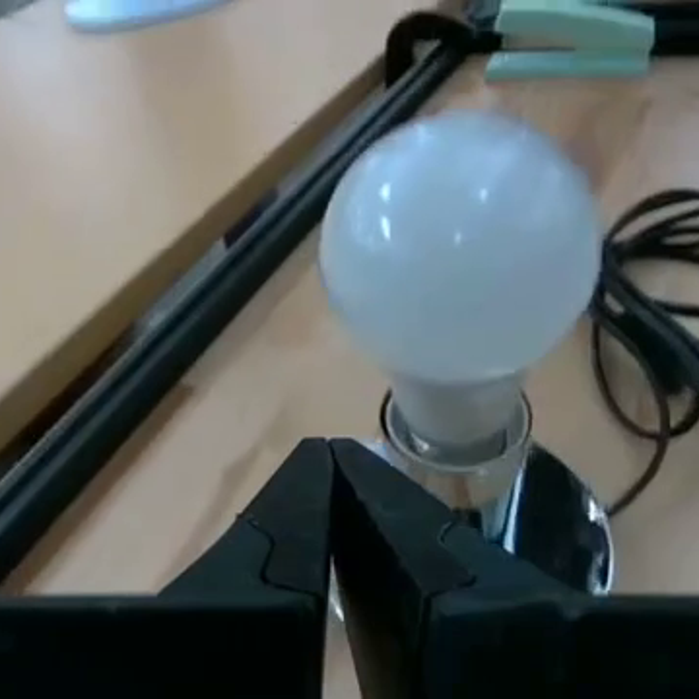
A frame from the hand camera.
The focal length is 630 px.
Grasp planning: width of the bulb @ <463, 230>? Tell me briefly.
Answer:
Maybe 5.3 cm.
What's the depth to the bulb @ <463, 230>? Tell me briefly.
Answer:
Looks like 11.4 cm.
